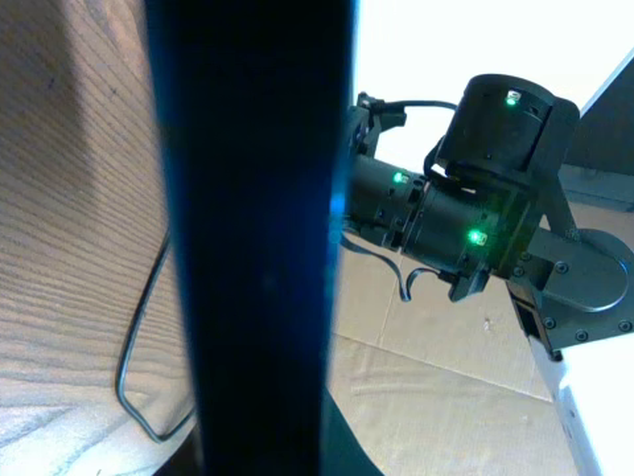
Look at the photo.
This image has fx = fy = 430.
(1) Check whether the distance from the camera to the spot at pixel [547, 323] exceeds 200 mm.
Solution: Yes.
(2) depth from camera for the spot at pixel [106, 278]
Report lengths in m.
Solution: Somewhere near 0.237 m.
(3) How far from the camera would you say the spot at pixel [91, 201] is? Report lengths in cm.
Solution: Roughly 20.9 cm.
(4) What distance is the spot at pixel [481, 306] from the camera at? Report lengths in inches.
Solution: The camera is 35.1 in from the spot at pixel [481, 306].
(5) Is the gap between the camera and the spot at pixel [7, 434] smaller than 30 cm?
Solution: Yes.
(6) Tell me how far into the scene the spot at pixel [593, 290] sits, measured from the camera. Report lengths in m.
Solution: Estimated at 0.242 m.
